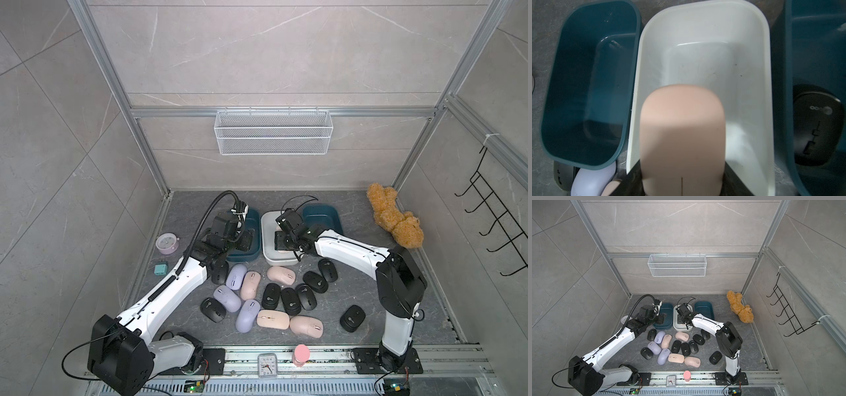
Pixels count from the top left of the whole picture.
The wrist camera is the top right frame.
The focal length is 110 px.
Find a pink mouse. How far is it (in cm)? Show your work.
Position in the image: (683, 132)
Endpoints: (639, 140), (725, 140)
Span in pixels = 725 - 639 = 86 px
True span ≈ 5.3 cm
Distance = focal length · true span / span in pixels = 110 · 5.3 / 86 = 6.8 cm
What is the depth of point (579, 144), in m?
0.207
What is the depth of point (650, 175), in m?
0.069
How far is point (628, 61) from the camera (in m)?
0.226
